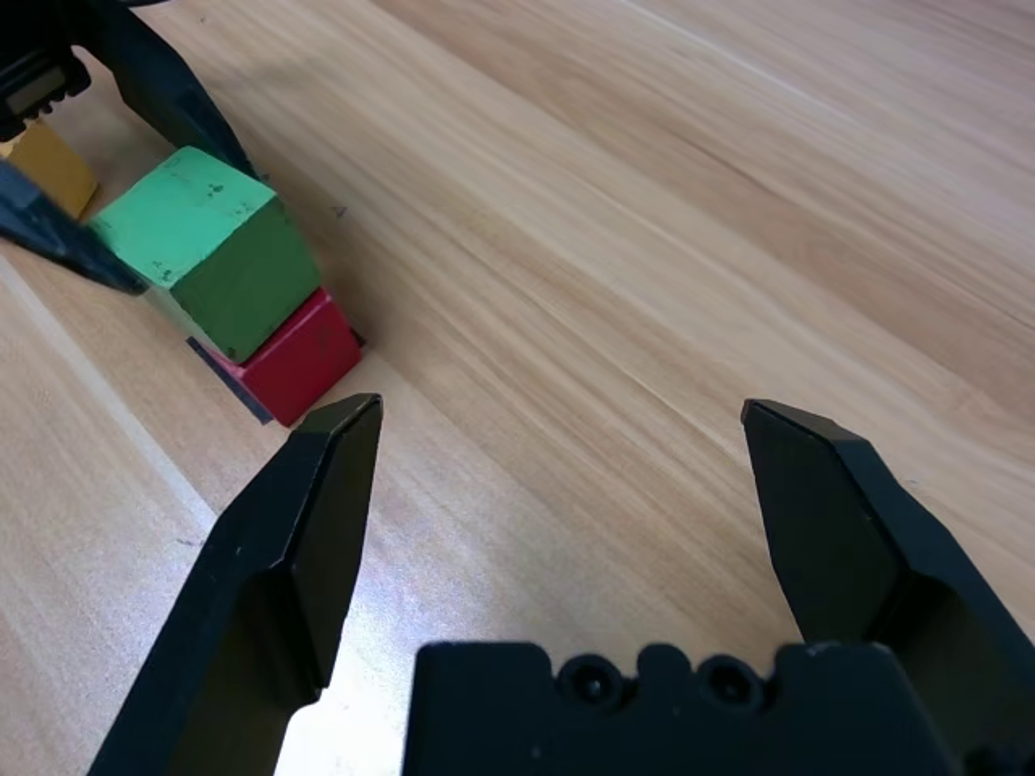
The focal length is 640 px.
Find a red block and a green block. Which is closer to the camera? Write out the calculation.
Red block: pixel (314, 348), depth ≈ 21.4 cm
Green block: pixel (220, 251), depth ≈ 16.6 cm
Depths: 16.6 < 21.4
Closer: green block
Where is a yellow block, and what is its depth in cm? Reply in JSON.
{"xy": [38, 152], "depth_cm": 25.0}
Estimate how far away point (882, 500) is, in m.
0.087
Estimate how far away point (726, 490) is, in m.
0.208
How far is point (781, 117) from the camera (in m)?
0.281
